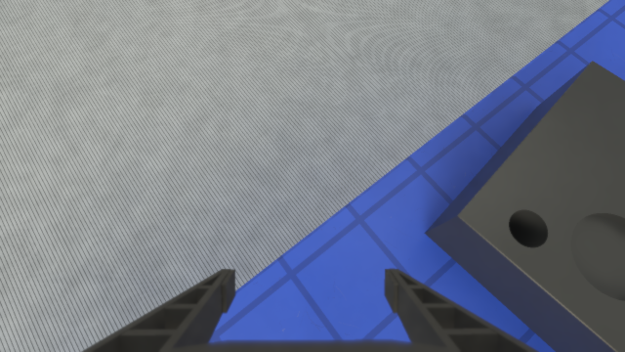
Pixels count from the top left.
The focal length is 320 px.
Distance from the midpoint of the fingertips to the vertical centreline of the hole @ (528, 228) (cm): 11.6
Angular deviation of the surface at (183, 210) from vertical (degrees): 90
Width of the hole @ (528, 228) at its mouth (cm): 2.0
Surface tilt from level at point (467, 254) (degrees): 90
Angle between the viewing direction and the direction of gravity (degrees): 20
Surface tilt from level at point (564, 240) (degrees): 0
